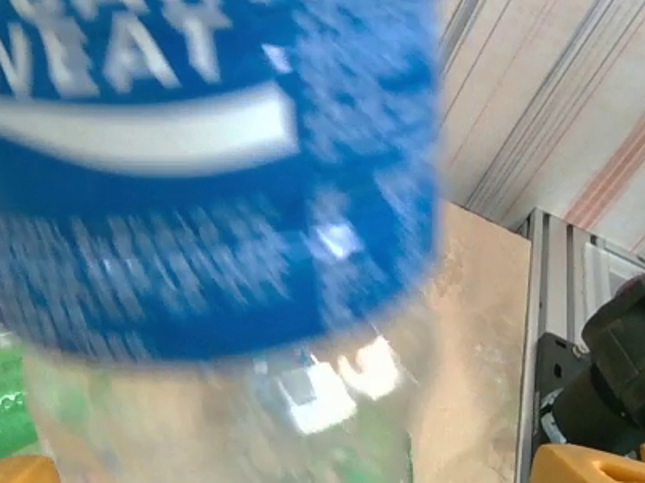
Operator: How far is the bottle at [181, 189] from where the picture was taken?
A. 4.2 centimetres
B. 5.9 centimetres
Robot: B. 5.9 centimetres
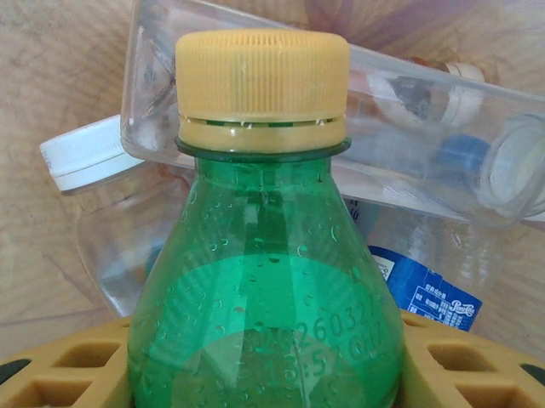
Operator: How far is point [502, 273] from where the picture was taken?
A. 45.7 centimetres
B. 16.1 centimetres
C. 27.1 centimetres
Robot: B. 16.1 centimetres
